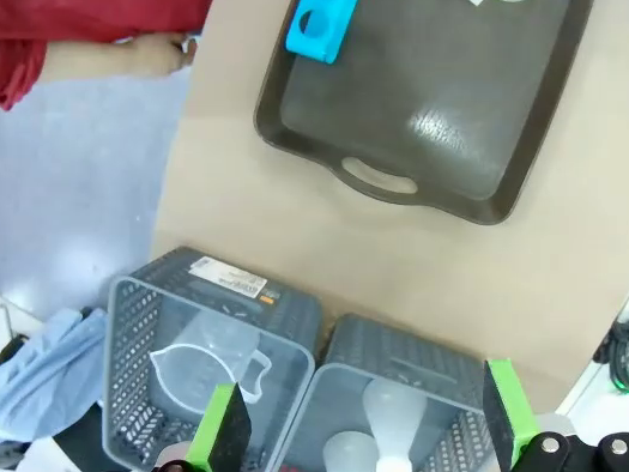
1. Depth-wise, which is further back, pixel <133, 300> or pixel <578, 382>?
pixel <578, 382>
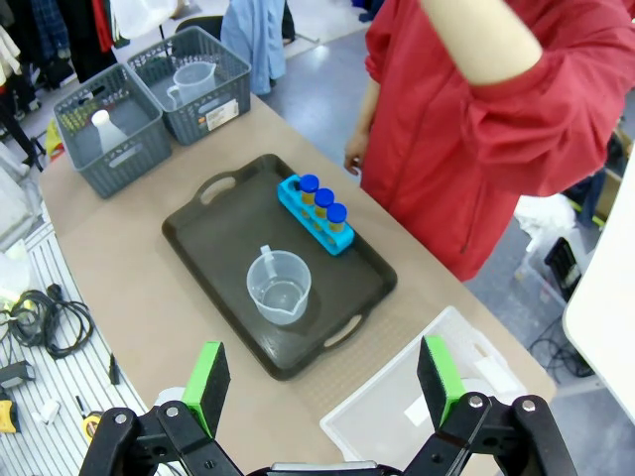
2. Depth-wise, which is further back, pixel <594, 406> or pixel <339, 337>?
pixel <594, 406>
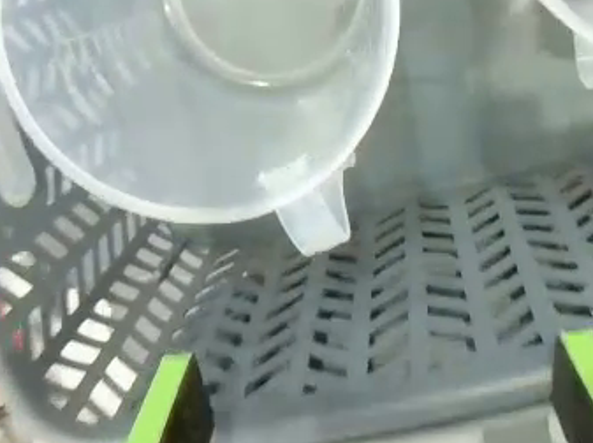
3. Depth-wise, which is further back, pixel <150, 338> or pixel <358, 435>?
pixel <150, 338>
